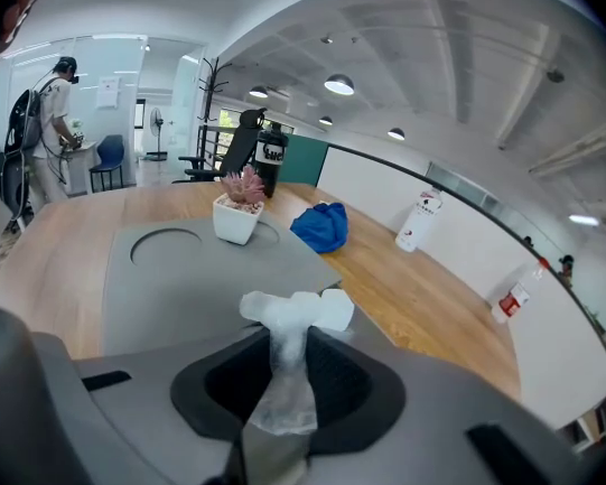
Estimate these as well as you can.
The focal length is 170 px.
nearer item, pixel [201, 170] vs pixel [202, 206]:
pixel [202, 206]
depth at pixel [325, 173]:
75.8 cm
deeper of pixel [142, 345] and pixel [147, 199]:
pixel [147, 199]
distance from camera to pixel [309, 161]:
86.2 cm
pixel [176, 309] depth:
10.3 cm
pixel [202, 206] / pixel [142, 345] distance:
34.1 cm
